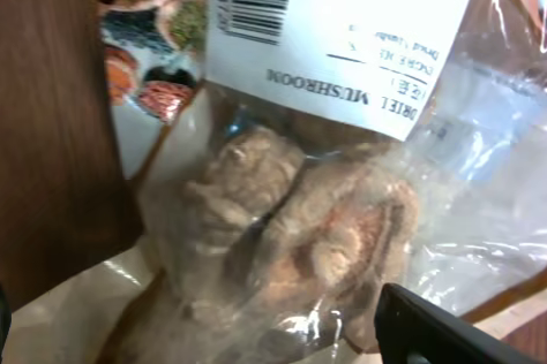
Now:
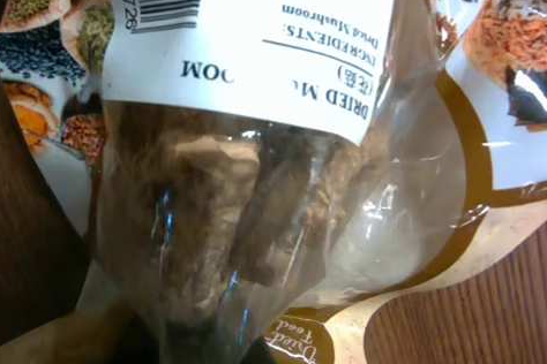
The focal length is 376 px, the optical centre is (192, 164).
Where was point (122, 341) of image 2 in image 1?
on the gripper
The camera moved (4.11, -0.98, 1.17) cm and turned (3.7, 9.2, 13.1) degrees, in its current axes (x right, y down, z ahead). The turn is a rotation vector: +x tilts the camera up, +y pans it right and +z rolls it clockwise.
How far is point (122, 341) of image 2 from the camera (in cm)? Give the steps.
In image 1: it moves with the camera, so can't triangulate
Estimated depth ≈ 6.5 cm
